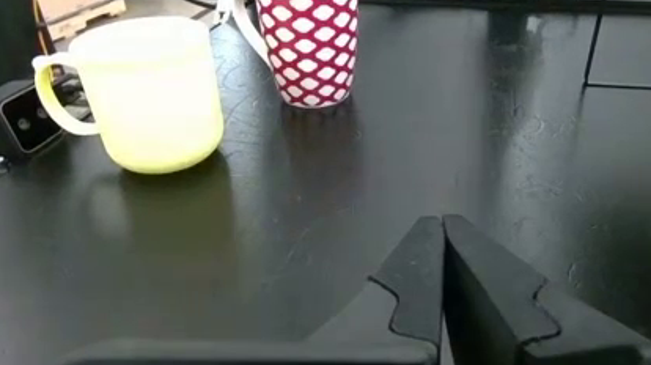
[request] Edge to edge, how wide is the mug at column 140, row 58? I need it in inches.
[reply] 4.9 in.
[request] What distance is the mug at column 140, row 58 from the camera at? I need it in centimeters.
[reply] 31.2 cm.
